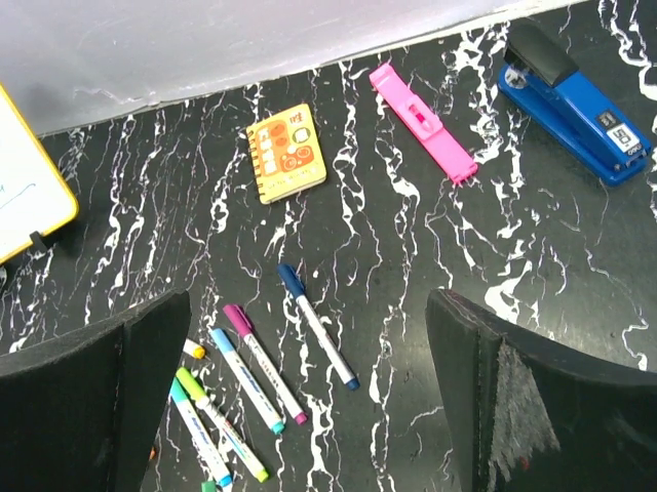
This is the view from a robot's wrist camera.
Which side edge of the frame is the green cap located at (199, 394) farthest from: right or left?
right
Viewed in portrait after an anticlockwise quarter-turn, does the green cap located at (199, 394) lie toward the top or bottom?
bottom
